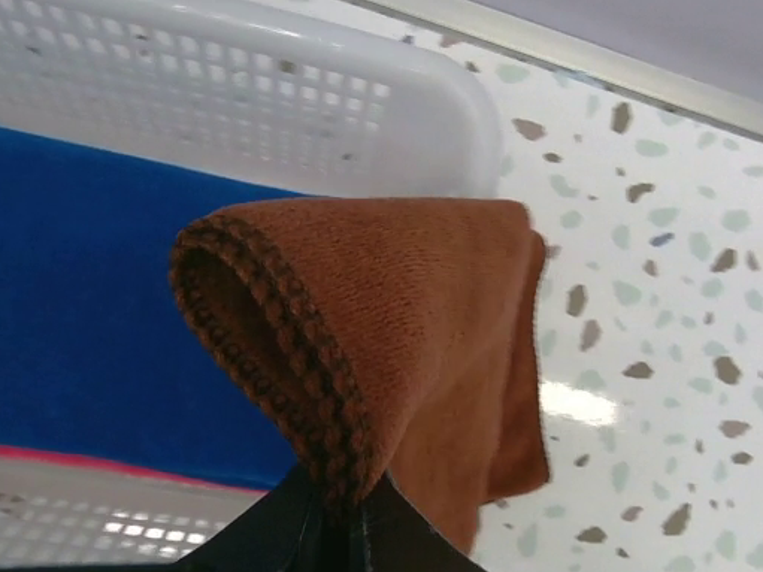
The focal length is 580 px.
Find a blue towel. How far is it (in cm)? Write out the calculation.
Pixel: (42, 338)
Endpoints: (64, 451), (113, 153)
Span in the image = √((113 - 64)² + (451 - 153)²) = 302 px
Actual span ≈ 14.9 cm
Depth = focal length × actual span / span in the image = 580 × 14.9 / 302 = 28.6 cm
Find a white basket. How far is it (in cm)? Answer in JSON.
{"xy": [194, 78], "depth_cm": 26.3}
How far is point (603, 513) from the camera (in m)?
0.364
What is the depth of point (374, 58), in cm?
23.9
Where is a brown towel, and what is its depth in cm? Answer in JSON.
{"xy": [374, 320], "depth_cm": 11.4}
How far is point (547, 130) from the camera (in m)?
0.358
